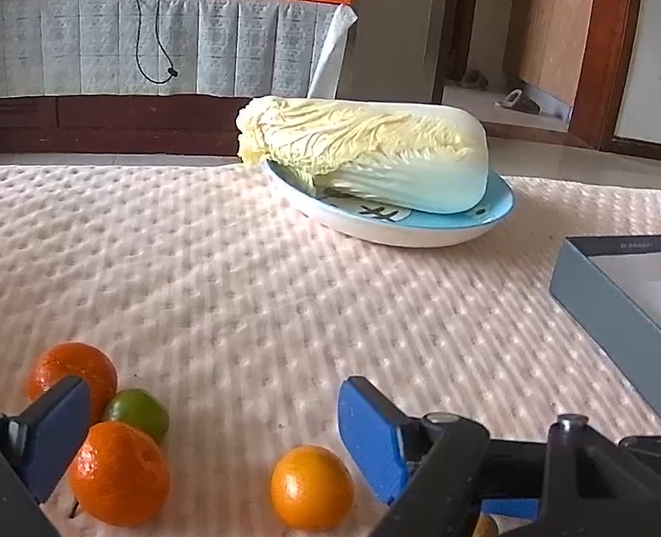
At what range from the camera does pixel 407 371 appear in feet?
1.027

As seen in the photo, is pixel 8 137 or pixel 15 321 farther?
pixel 8 137

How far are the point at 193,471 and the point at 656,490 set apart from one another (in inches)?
7.71

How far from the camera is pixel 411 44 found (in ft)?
7.074

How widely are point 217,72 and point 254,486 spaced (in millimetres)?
1612

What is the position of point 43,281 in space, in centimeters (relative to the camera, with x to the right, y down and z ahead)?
(-17.2, 0.9, 32.5)

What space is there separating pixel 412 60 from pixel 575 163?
0.880 m

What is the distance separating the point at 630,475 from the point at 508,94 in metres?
3.444

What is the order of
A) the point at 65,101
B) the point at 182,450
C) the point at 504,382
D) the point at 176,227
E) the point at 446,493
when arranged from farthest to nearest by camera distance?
the point at 65,101 > the point at 176,227 > the point at 504,382 > the point at 182,450 > the point at 446,493

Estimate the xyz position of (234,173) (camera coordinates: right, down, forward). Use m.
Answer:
(-0.083, -0.083, 0.506)

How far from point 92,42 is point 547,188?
4.667 feet

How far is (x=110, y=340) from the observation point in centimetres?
29.2

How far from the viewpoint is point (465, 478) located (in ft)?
0.284

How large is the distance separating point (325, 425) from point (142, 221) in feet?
0.724

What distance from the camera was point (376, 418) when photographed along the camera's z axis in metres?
0.126

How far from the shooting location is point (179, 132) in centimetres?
172.4

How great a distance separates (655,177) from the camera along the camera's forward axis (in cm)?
253.3

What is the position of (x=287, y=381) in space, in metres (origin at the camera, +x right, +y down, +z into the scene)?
(-0.020, 0.056, 0.291)

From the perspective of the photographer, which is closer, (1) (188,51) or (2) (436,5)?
(1) (188,51)

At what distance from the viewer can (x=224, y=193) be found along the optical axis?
0.464 m

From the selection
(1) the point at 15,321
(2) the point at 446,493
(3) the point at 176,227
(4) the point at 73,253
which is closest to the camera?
(2) the point at 446,493

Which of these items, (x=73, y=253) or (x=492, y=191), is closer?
(x=73, y=253)

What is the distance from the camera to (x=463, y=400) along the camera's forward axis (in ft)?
0.977
